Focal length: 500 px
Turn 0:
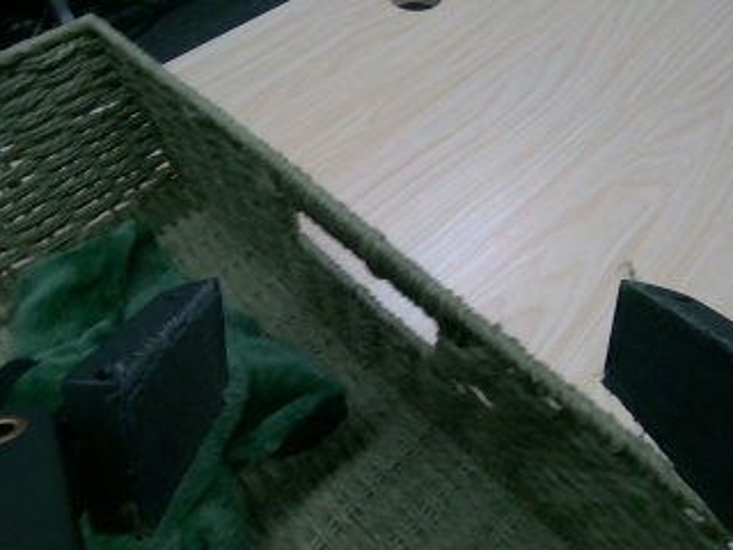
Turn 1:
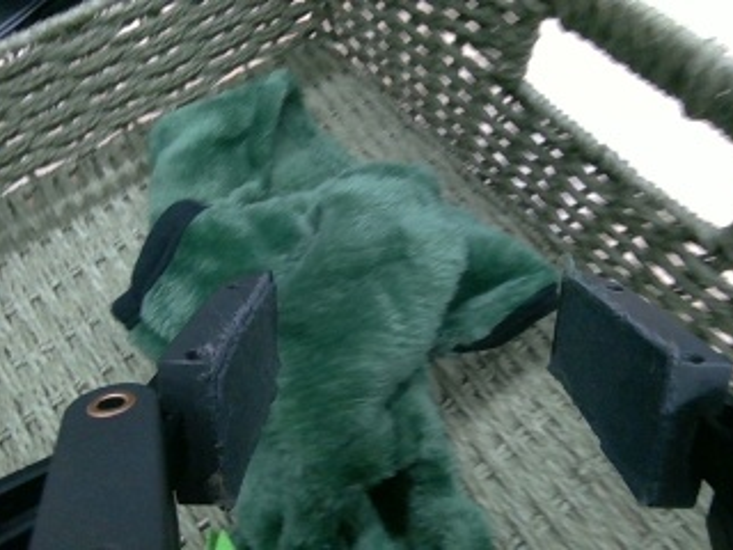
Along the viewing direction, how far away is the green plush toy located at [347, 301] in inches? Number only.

5.7

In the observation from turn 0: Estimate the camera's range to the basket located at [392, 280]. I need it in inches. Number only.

6.5

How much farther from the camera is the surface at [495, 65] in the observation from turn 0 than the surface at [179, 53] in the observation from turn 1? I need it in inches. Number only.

6.3

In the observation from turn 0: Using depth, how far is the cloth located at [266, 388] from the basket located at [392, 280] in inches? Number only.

3.1

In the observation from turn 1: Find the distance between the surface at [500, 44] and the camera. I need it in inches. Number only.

6.7

